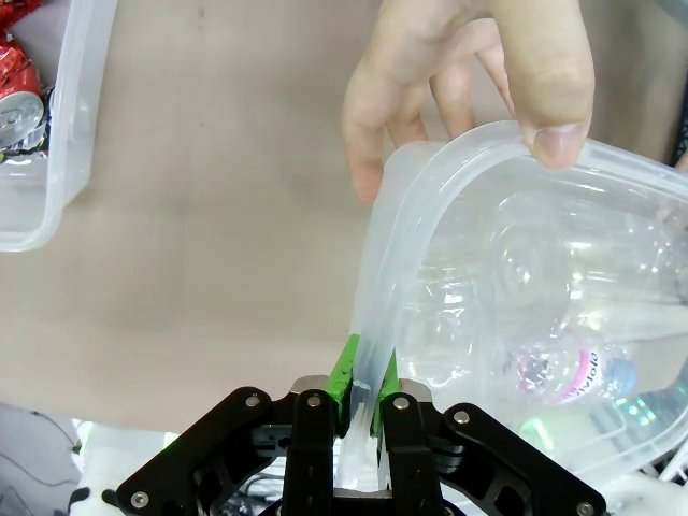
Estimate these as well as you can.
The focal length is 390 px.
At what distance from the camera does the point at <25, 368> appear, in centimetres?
around 33.4 centimetres

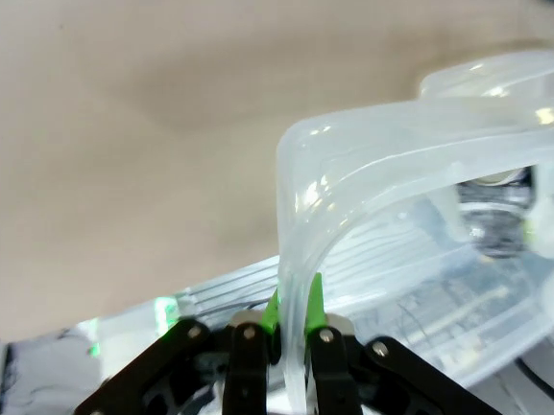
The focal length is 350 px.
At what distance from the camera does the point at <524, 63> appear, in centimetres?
around 37.8 centimetres

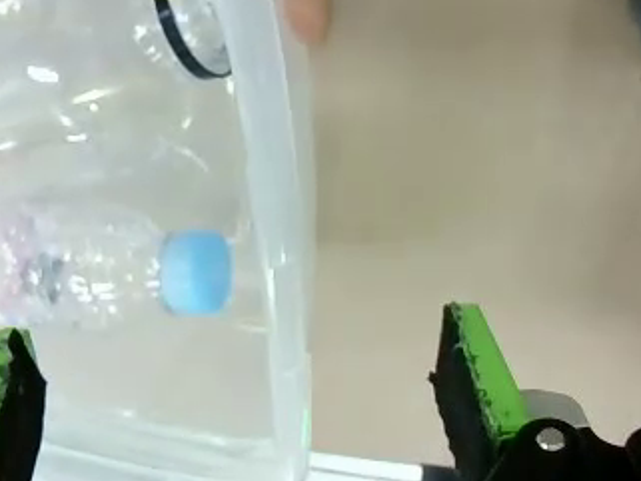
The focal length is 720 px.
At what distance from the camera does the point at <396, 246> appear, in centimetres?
around 38.3 centimetres

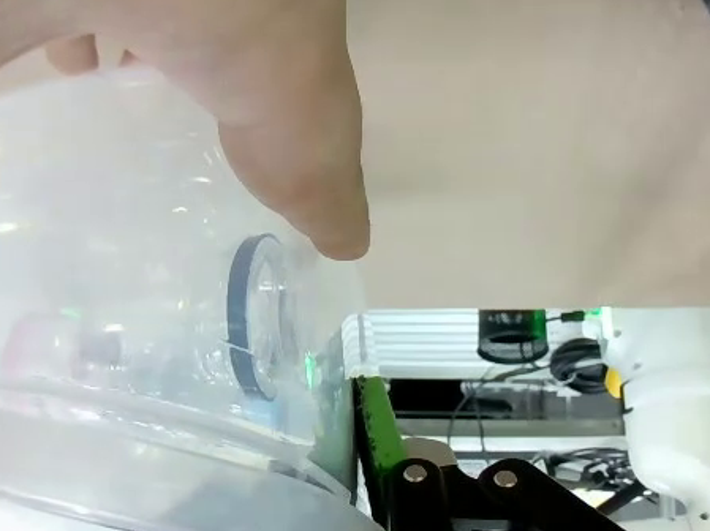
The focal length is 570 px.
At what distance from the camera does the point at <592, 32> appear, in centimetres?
around 22.4 centimetres

